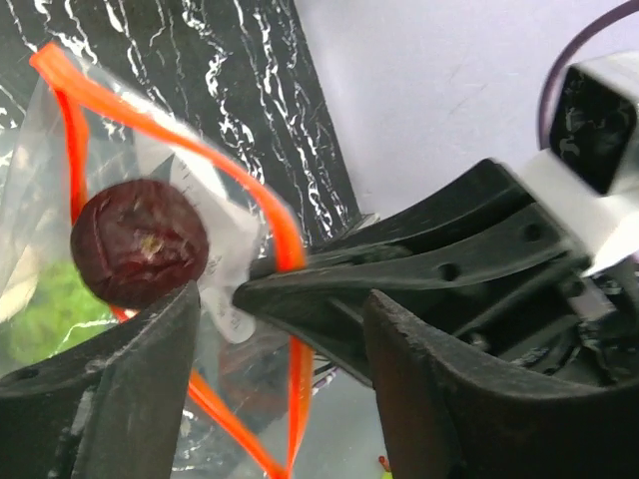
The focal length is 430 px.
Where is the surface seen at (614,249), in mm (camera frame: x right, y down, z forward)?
(109, 4, 168)

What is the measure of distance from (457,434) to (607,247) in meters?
0.130

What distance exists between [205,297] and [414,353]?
0.333 feet

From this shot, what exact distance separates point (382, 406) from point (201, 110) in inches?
16.90

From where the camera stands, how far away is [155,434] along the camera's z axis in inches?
4.05

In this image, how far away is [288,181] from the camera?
597 millimetres

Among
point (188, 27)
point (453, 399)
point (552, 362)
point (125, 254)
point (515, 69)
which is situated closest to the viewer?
point (453, 399)

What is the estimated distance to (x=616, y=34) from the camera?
540 mm

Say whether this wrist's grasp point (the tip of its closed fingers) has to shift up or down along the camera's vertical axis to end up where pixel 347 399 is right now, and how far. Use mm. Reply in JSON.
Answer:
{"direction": "down", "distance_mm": 229}

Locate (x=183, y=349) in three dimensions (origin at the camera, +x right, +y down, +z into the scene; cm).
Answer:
(-4.2, 3.4, 13.0)

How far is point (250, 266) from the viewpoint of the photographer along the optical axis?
0.166m

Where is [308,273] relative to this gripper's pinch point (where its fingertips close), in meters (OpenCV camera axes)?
(0.009, -0.007, 0.016)

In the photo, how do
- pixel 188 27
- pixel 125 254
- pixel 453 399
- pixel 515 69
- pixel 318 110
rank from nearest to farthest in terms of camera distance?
pixel 453 399 < pixel 125 254 < pixel 188 27 < pixel 515 69 < pixel 318 110

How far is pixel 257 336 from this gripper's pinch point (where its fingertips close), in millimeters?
42

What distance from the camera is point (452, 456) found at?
0.073m

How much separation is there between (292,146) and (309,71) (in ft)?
0.468

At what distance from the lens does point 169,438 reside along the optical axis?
0.115 metres

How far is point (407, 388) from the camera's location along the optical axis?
0.322 ft

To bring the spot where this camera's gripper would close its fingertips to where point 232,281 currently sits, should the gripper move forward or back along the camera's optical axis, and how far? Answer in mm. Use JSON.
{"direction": "forward", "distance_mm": 20}

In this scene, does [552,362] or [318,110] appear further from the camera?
[318,110]

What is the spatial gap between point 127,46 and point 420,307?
385 millimetres

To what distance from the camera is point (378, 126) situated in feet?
2.357

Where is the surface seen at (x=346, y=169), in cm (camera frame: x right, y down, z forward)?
(4.5, -11.9, 74.0)

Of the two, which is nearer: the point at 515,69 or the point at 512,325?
the point at 512,325

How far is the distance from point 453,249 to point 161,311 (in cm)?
10.9

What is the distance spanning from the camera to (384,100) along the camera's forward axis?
696 millimetres

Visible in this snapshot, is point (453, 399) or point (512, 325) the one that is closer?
point (453, 399)
